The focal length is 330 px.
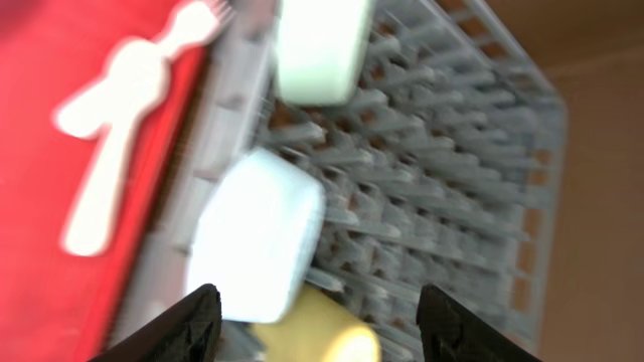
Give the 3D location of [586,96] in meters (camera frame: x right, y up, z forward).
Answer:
(0.478, 0.151, 0.578)

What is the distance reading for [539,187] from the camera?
48.6 centimetres

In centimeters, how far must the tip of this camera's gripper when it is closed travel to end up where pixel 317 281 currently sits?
17.1

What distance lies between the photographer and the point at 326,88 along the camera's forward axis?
0.232m

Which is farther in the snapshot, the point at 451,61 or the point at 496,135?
the point at 496,135

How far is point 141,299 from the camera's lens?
0.229m

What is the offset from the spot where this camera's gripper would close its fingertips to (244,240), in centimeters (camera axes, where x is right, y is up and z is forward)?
(-3.9, 0.3, 7.5)

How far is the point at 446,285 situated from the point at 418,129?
22.7cm

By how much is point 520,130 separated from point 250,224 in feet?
1.618

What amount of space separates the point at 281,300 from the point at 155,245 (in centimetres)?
11.0

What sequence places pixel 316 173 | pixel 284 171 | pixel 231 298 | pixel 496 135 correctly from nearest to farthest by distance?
pixel 231 298 → pixel 284 171 → pixel 316 173 → pixel 496 135

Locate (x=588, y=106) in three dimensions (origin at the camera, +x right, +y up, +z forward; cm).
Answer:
(47.5, 13.1, 57.0)

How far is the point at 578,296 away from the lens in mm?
490

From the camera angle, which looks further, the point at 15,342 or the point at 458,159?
the point at 458,159

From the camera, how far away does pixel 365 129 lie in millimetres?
363

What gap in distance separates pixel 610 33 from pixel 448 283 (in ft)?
1.638

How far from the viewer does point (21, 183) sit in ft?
0.684

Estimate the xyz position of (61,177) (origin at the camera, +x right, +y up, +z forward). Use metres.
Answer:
(-0.175, 0.002, 0.220)

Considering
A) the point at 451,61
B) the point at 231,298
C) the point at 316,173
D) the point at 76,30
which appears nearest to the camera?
the point at 231,298

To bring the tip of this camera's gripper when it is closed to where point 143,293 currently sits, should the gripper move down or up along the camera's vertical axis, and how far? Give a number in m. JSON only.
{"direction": "down", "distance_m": 0.045}

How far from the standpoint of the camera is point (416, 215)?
0.424 m

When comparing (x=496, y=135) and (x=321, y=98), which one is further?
(x=496, y=135)

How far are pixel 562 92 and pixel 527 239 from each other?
0.322 metres

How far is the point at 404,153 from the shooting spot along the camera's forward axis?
0.406 metres

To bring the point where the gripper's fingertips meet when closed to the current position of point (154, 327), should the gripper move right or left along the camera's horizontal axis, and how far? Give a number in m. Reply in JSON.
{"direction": "left", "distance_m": 0.033}

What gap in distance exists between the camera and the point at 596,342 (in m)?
0.459
